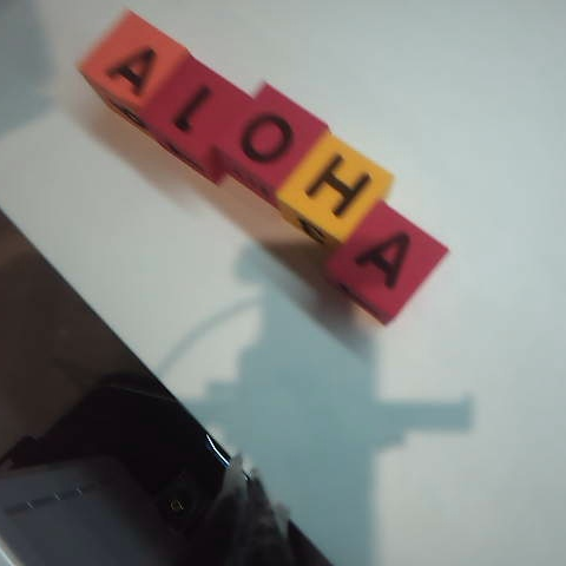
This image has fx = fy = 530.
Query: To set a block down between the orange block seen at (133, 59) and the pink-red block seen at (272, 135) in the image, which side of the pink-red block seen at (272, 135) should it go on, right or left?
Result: left
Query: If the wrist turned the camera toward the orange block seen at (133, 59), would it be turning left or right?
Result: left
